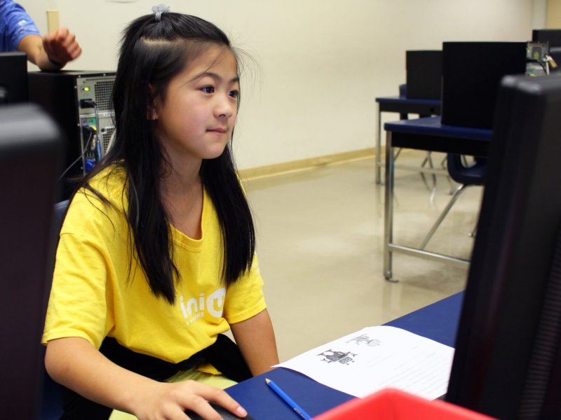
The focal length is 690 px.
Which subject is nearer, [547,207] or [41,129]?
[41,129]

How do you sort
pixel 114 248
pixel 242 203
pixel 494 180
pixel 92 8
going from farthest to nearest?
pixel 92 8, pixel 242 203, pixel 114 248, pixel 494 180

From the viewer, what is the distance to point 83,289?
937 mm

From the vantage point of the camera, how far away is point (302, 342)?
8.18 ft

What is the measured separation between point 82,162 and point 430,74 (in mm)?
3142

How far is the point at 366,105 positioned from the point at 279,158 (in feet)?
3.84

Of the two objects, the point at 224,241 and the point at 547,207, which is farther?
the point at 224,241

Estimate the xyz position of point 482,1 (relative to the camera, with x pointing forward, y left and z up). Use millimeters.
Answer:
(7459, -2182, 2258)

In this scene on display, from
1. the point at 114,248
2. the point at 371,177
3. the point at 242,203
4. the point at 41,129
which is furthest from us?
the point at 371,177

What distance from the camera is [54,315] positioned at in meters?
0.91

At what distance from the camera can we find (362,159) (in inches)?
244

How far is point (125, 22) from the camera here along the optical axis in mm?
4350

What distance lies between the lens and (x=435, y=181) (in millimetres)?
5023

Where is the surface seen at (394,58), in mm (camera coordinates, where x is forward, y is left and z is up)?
(6346, -1047, 1395)

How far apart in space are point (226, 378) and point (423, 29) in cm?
600

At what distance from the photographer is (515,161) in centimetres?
43

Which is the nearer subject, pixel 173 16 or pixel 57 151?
pixel 57 151

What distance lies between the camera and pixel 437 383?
854mm

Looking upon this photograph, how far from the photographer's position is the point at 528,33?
27.5 ft

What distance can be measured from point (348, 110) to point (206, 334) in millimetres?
5065

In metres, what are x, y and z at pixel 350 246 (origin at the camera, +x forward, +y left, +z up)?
(3.60, -0.36, -0.19)

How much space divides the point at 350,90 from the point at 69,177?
4.54 meters

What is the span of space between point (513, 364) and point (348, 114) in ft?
18.5
